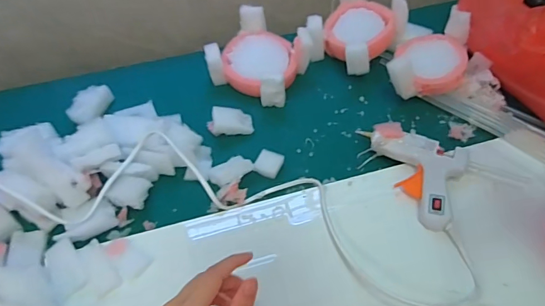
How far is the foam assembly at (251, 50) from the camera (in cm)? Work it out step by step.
Edges: (204, 46), (288, 87)
Physical span ≈ 12.9 cm
Span in the image = √((288 − 204)² + (87 − 46)²) = 93 px
Focal length ≈ 410 px
Depth = focal length × physical span ÷ span in the image = 410 × 12.9 ÷ 93 = 56.9 cm
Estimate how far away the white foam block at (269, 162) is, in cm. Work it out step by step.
Edges: (274, 152), (262, 176)
Physical span ≈ 3.2 cm
Span in the image = √((274 − 262)² + (176 − 152)²) = 27 px
Depth = focal length × physical span ÷ span in the image = 410 × 3.2 ÷ 27 = 48.6 cm
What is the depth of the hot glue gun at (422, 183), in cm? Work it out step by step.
Edges: (376, 125), (447, 227)
Physical span ≈ 15.0 cm
Span in the image = √((447 − 376)² + (227 − 125)²) = 124 px
Depth = focal length × physical span ÷ span in the image = 410 × 15.0 ÷ 124 = 49.6 cm
